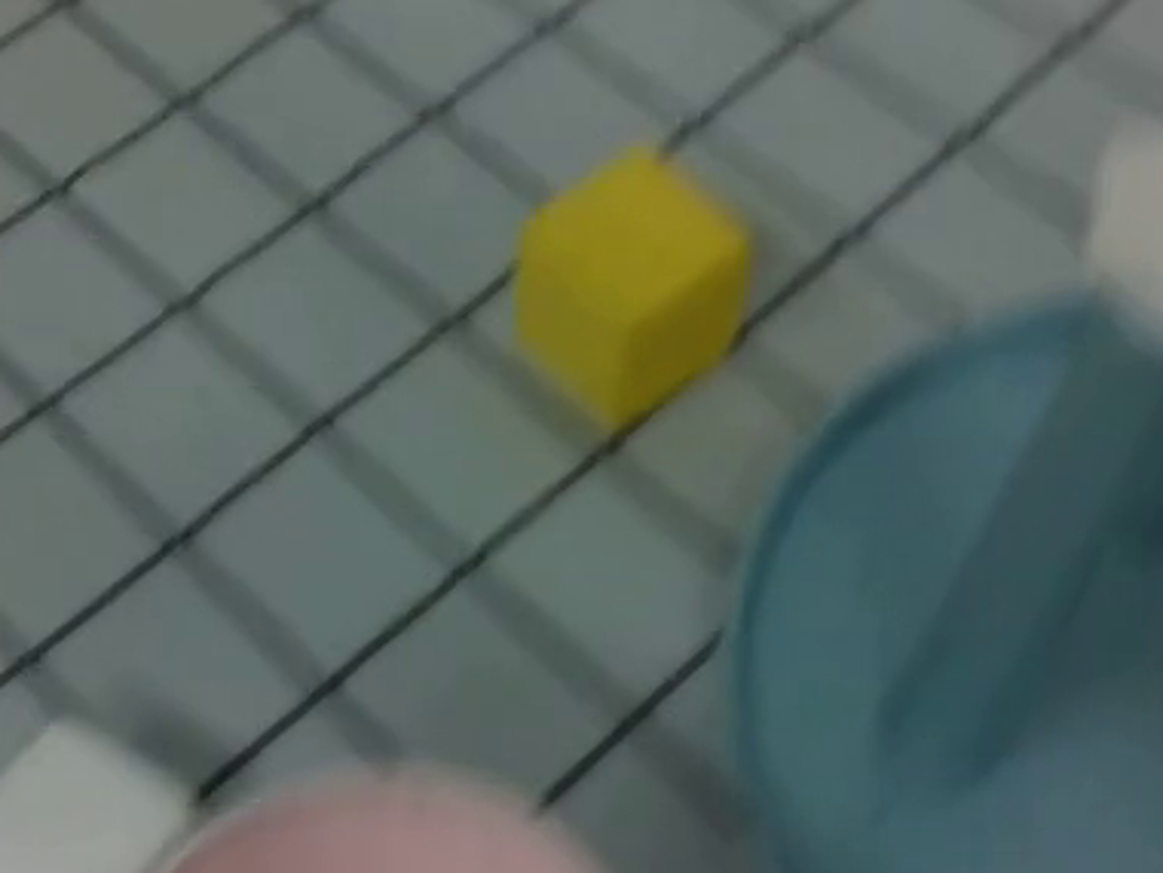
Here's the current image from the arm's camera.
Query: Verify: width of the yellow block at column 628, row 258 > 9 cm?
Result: no
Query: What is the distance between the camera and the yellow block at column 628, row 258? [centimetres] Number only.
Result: 40.5
